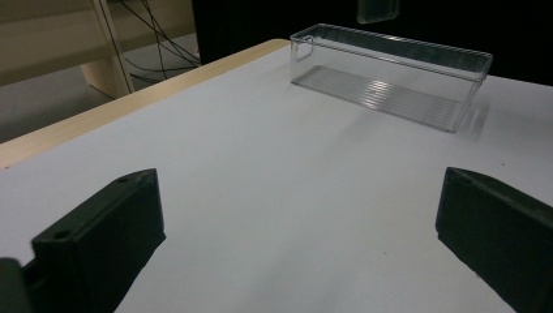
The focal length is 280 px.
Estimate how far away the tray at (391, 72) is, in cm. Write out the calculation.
Physical size ≈ 25.3 cm
Edge pixels: (290, 60), (475, 94)
Apparent size = √((475 - 290)² + (94 - 60)²) = 188 px
Depth = focal length · physical size / apparent size = 280 · 25.3 / 188 = 37.7 cm
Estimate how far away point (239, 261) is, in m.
0.22
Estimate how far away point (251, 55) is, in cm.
59.6
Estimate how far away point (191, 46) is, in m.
1.94
